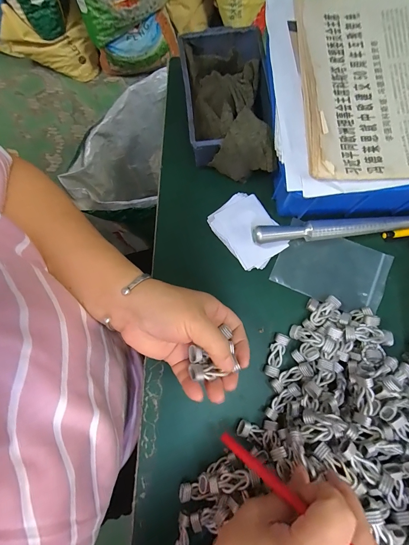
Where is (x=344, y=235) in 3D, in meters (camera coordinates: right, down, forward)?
(0.157, -0.041, 0.310)

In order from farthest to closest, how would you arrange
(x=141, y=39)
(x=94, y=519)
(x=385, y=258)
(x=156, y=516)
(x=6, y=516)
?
1. (x=141, y=39)
2. (x=385, y=258)
3. (x=156, y=516)
4. (x=94, y=519)
5. (x=6, y=516)

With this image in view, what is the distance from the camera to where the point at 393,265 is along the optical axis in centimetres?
31.4

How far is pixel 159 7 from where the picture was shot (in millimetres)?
1007

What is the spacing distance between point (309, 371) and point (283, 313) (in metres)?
0.07

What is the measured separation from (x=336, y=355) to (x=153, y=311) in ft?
0.63

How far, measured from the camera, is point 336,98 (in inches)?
9.88

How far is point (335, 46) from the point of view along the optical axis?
0.851 ft

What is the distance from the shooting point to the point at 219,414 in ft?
0.97

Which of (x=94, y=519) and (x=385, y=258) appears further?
(x=385, y=258)

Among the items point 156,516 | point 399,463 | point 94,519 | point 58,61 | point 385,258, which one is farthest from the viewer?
point 58,61

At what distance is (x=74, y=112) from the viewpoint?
132.0 cm

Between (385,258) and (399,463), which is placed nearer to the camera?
(399,463)

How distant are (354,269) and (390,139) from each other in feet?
0.44

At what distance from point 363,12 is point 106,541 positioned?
2.215 ft

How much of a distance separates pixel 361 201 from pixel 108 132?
472 mm

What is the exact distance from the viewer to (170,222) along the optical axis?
0.41m

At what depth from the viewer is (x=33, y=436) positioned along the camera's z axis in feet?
0.60

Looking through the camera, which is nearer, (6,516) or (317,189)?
(6,516)

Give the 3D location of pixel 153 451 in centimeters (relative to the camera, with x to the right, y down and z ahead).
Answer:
(-5.3, 18.5, 28.5)

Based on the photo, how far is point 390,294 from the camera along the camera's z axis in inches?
12.19

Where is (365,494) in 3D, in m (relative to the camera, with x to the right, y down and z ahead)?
(0.133, 0.183, 0.228)

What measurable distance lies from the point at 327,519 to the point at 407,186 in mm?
262
